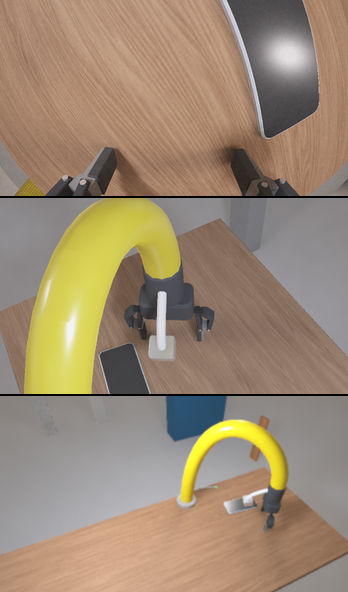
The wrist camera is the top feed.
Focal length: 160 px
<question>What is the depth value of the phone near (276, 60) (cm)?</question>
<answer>~9 cm.</answer>
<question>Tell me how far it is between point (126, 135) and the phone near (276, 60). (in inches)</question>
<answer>~5 in.</answer>
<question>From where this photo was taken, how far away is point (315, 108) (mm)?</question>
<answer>~100 mm.</answer>
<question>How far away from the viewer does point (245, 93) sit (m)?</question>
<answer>~0.11 m.</answer>
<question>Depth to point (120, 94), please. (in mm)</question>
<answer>~107 mm.</answer>
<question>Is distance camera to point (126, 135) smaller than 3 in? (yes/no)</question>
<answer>No.</answer>
